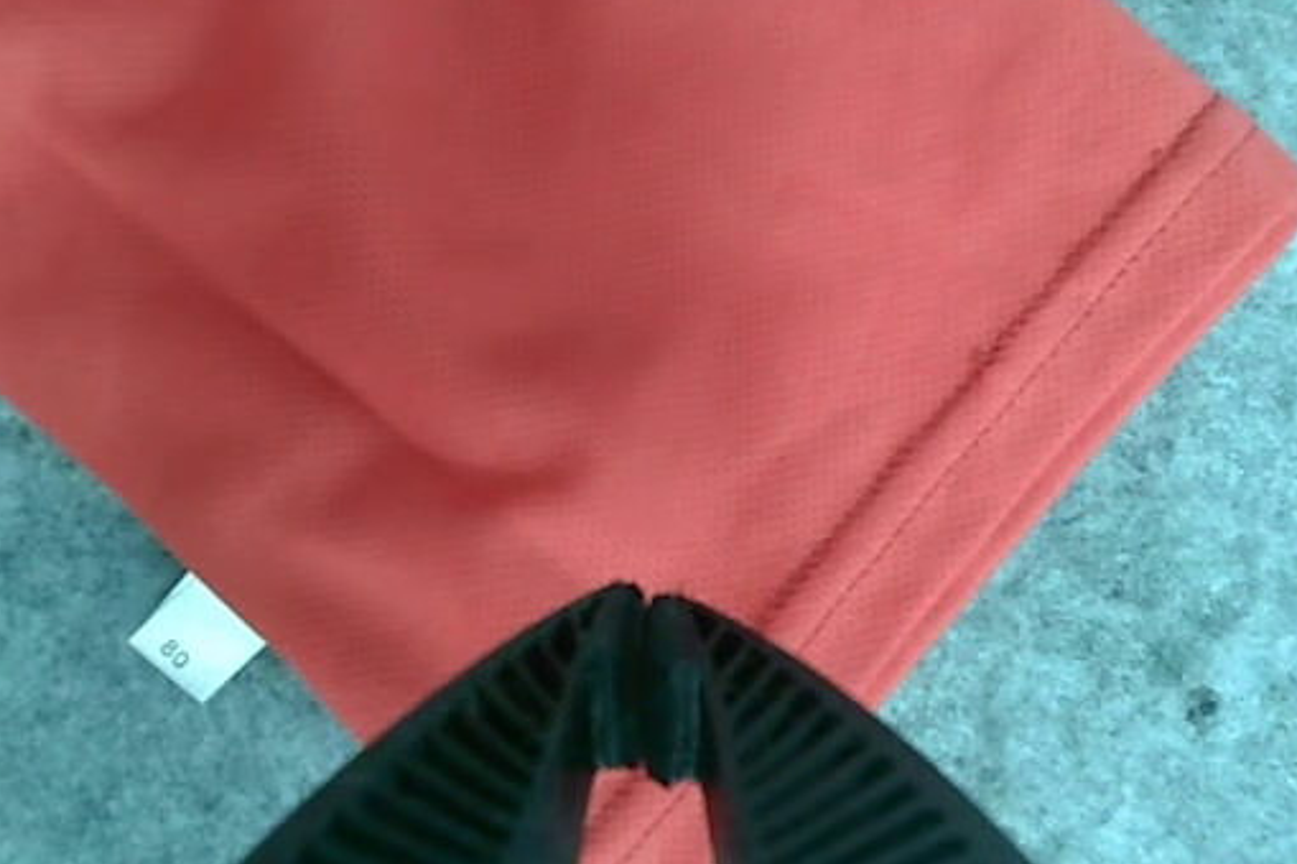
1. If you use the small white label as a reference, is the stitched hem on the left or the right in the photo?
right
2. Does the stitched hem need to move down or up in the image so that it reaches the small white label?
down
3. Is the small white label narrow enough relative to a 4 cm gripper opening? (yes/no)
yes
